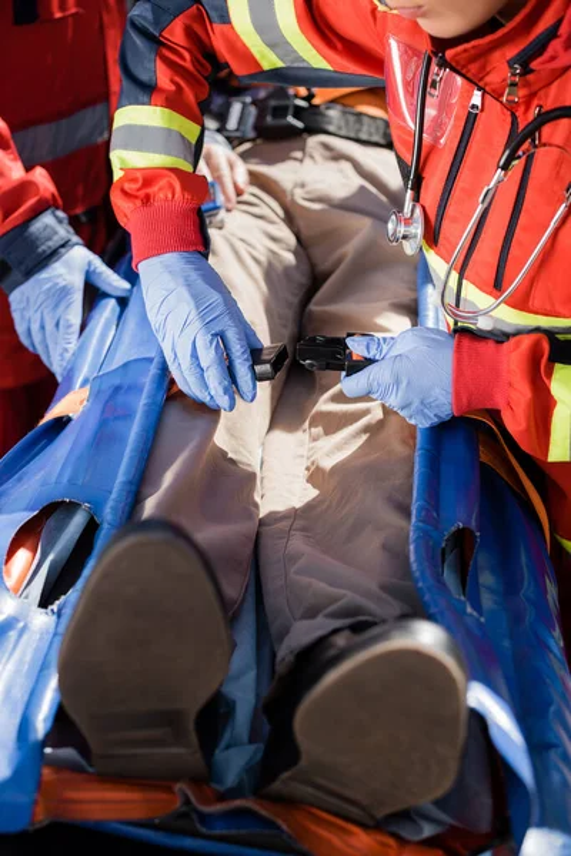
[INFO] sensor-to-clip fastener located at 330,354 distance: 5 feet
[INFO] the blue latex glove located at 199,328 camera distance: 5 feet
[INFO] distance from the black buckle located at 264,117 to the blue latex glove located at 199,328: 2 feet
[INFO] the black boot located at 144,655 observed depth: 4 feet
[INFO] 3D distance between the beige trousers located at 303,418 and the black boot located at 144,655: 2 feet
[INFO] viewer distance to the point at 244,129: 6 feet
